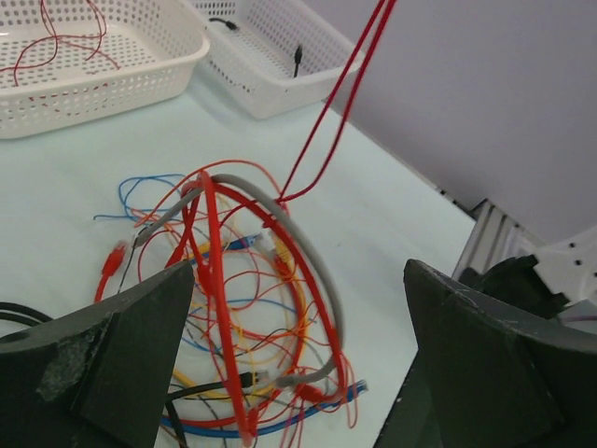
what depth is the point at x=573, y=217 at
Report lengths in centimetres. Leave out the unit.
65.0
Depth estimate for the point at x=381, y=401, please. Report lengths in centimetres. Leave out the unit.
40.4
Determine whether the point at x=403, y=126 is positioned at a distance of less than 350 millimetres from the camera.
no
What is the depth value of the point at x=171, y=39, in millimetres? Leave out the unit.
590
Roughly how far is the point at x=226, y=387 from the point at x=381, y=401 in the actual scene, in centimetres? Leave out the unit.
17.6
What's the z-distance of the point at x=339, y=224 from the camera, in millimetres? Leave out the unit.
540
